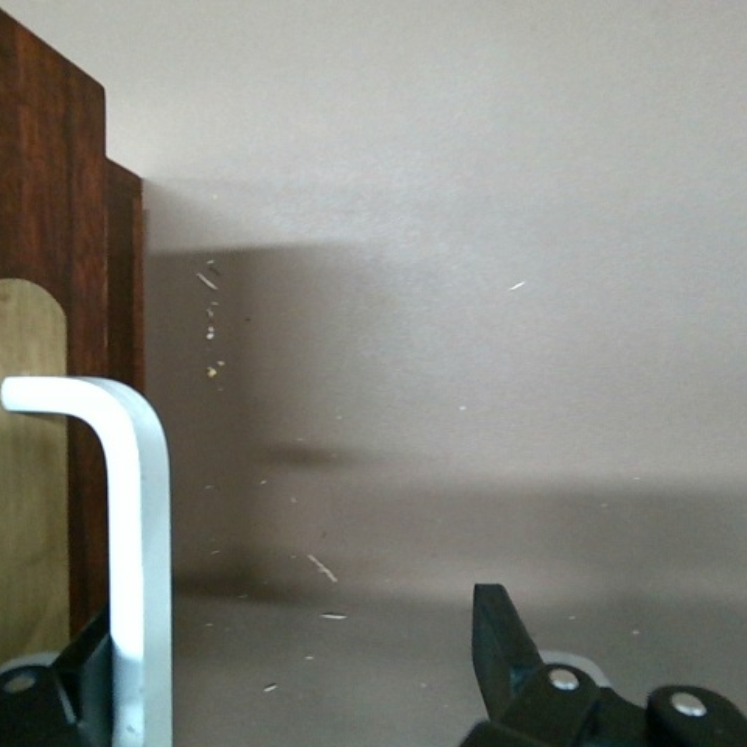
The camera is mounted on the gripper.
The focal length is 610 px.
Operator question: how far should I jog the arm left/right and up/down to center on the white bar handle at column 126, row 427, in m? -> left 0.036 m; up 0.056 m
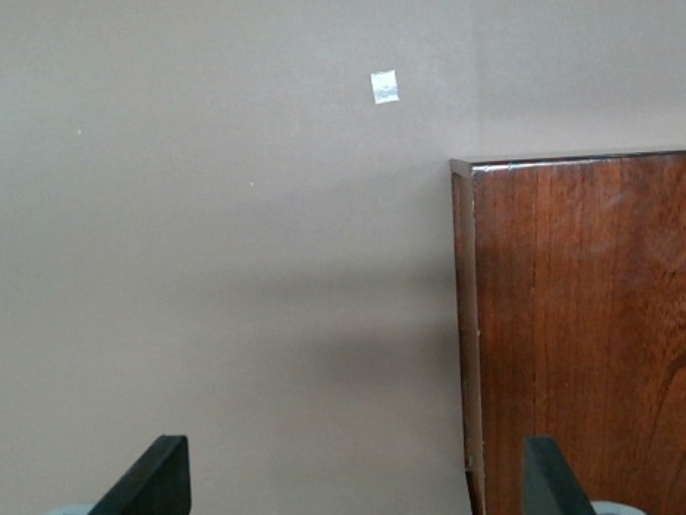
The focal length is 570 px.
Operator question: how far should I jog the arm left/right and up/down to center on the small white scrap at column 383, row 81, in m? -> right 0.000 m; up 0.184 m
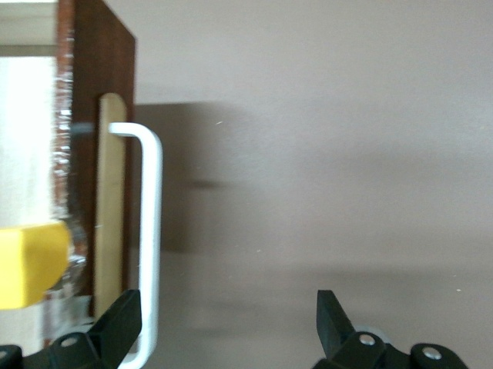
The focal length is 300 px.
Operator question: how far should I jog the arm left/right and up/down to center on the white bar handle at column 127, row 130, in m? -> left 0.070 m; up 0.097 m
